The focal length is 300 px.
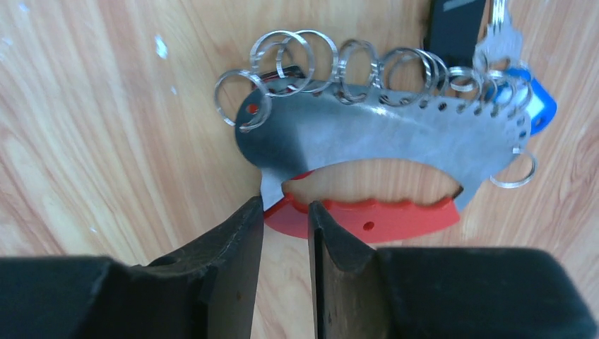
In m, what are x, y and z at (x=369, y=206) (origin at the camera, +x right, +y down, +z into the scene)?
(0.039, 0.021, 0.162)

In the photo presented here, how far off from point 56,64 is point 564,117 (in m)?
0.237

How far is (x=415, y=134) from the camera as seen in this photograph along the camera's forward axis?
0.144m

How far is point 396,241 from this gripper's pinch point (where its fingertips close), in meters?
0.082

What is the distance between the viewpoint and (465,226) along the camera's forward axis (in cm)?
19.3

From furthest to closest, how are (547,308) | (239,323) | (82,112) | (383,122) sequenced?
(383,122), (82,112), (239,323), (547,308)

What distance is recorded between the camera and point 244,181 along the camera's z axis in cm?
14.3

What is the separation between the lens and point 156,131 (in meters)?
0.123

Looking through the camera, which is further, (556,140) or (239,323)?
(556,140)

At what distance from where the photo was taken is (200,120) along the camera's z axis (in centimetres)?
12.5

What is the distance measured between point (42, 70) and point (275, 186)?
0.098 m

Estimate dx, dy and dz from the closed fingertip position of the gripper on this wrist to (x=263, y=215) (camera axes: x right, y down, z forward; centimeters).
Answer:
(-1.1, 0.5, 0.2)

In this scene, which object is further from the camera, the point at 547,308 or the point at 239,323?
the point at 239,323

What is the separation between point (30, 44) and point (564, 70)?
0.226 meters

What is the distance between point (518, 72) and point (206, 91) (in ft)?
0.457

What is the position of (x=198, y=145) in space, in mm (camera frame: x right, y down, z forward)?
(-42, -10, 130)

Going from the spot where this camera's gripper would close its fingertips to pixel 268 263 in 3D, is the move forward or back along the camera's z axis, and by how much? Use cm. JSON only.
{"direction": "forward", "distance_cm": 2.5}

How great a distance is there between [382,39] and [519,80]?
71mm

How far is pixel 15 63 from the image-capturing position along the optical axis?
102 millimetres

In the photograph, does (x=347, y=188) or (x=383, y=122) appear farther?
(x=347, y=188)

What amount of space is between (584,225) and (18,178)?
0.340 meters

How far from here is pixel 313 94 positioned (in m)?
0.124

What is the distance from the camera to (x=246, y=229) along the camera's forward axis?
0.106 meters

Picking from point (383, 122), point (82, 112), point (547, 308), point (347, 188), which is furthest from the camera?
point (347, 188)

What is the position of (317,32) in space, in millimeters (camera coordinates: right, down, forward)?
(8, -52, 116)

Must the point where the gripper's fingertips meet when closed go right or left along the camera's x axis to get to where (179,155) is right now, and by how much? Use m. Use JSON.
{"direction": "left", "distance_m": 0.045}

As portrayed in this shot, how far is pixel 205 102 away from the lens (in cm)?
12.1
